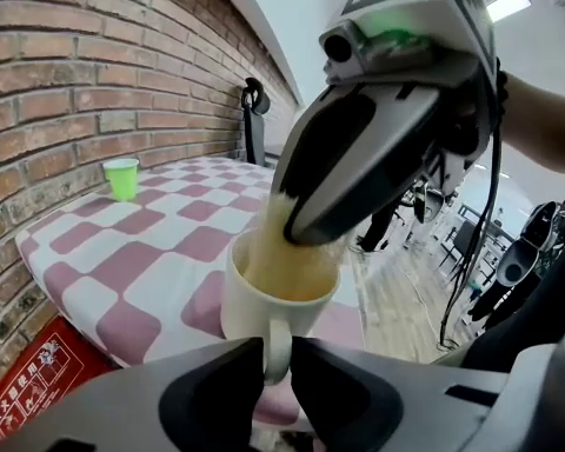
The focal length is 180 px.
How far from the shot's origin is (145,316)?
0.137m

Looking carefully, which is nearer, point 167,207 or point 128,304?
point 128,304

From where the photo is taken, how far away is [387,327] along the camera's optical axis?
1.105 m

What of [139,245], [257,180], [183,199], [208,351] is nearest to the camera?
[208,351]

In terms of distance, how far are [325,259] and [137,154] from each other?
60.4 cm

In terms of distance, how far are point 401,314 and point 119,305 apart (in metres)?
1.768

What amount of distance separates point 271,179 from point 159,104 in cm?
45.8

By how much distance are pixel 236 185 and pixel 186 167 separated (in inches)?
9.09

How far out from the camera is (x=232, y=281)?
4.36 inches

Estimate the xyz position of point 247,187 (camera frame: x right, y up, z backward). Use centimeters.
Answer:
(-10.2, 11.5, -52.8)

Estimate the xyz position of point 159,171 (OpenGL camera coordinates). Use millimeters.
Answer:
(-391, 187, -506)

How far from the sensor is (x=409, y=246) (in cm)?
264.1

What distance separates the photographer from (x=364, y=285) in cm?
148.7

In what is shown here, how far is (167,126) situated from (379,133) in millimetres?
689

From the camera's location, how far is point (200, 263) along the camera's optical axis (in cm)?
22.2

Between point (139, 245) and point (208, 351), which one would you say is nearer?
point (208, 351)

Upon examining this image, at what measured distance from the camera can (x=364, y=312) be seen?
119.8 cm

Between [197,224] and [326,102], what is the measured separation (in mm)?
272

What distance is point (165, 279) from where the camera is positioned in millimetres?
182

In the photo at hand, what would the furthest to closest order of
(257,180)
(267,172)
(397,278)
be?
(397,278) > (267,172) > (257,180)

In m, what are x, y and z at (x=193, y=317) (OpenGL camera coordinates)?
(-0.091, -0.090, -0.154)

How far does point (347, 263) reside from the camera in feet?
1.017

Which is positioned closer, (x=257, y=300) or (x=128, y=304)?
(x=257, y=300)
